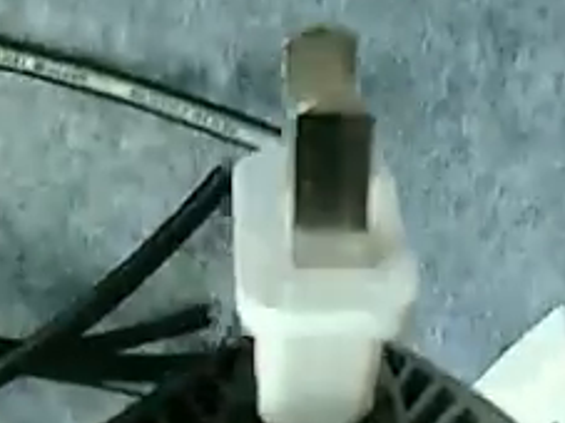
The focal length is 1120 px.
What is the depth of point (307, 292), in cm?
10.0
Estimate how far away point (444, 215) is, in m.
0.206
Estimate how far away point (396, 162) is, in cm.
20.2
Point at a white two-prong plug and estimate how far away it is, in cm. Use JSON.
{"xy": [322, 277], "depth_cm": 10.1}
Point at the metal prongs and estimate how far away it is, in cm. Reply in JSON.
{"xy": [329, 130], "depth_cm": 9.0}
